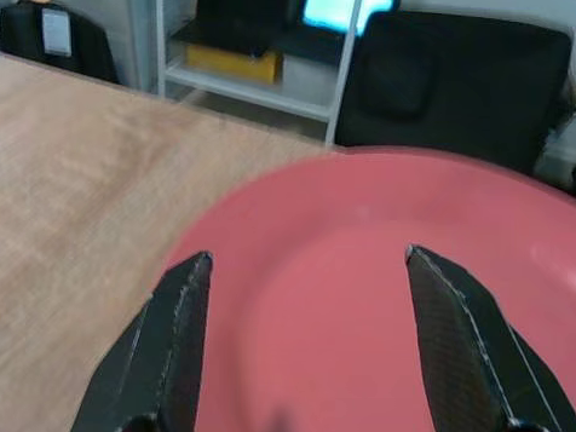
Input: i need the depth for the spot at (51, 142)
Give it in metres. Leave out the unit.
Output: 0.263
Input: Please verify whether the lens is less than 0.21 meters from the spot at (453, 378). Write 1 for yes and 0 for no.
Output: 1
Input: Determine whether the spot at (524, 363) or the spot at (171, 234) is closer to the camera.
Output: spot at (524, 363)
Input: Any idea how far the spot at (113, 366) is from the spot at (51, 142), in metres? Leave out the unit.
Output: 0.227
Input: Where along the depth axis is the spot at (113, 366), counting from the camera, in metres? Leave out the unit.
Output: 0.071
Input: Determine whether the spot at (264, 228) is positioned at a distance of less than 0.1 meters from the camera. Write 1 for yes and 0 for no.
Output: 0
